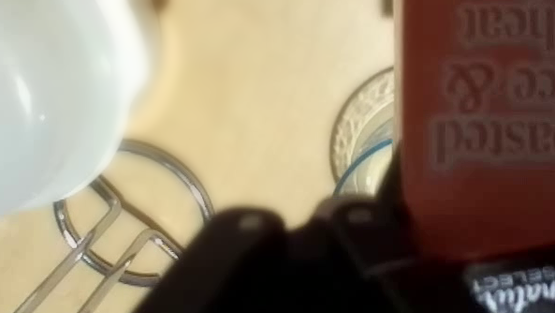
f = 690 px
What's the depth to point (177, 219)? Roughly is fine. about 581 mm
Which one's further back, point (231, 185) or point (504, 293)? point (231, 185)
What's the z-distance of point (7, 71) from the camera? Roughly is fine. about 389 mm
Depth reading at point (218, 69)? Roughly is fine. about 510 mm
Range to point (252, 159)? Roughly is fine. about 539 mm
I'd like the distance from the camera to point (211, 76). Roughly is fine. about 514 mm
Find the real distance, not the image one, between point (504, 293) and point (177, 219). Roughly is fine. about 476 mm
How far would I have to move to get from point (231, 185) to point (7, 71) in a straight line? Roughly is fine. about 210 mm
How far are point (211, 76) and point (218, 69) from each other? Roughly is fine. about 8 mm
